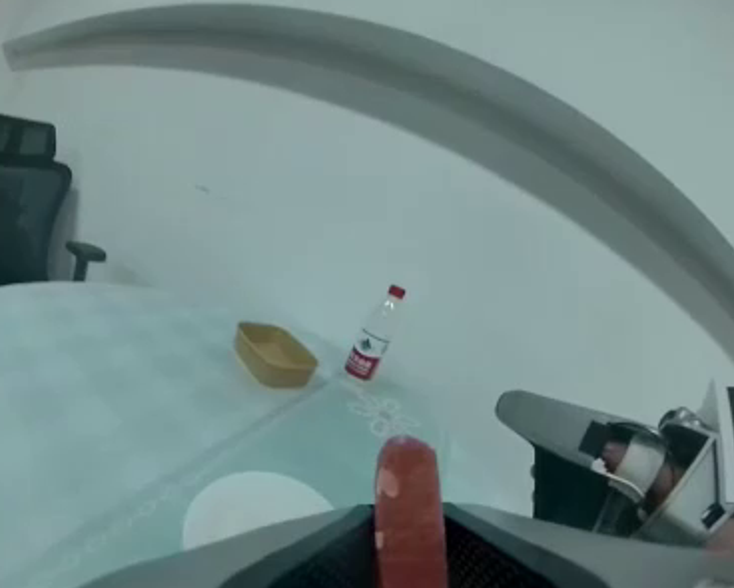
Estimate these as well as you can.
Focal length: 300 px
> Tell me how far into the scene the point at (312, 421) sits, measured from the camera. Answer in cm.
Approximately 44.0 cm.
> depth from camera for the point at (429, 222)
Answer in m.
Roughly 0.753 m from the viewpoint.
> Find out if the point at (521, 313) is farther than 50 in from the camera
no
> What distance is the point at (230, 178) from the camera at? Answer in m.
The depth is 0.852 m.
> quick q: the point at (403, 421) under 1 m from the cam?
yes
